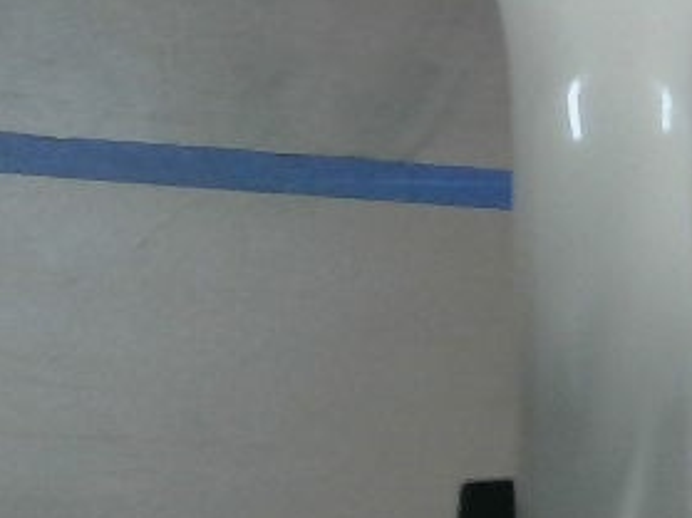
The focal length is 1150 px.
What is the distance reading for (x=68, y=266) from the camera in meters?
0.284

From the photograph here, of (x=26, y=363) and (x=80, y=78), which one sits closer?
(x=80, y=78)

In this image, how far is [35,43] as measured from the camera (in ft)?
0.865

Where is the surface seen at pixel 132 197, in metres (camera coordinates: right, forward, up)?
(-0.049, 0.276, 0.015)

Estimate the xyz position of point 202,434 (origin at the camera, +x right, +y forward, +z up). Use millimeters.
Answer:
(-35, 299, -43)

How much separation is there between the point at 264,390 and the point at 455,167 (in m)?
0.074

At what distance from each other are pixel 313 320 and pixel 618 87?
0.171 m

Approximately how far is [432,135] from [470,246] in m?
0.029

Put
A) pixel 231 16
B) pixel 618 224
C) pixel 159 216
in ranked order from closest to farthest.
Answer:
pixel 618 224
pixel 231 16
pixel 159 216

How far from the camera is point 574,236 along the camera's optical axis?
12.3 cm

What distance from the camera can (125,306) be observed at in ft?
0.941

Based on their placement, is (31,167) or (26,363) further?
(26,363)

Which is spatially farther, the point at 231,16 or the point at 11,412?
the point at 11,412

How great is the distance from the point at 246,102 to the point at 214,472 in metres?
0.097

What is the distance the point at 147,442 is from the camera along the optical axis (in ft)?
0.987

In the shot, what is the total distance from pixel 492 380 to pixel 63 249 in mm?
106

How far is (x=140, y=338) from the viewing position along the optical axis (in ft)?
0.951

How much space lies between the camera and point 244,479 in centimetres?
30.2

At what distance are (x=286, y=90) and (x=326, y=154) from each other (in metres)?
0.017

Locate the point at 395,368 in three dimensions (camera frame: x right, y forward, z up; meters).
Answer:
(0.012, 0.286, -0.026)

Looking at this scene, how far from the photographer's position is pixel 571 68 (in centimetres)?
12.0

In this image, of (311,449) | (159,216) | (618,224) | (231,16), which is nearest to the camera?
(618,224)

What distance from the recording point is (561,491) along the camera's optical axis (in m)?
0.129
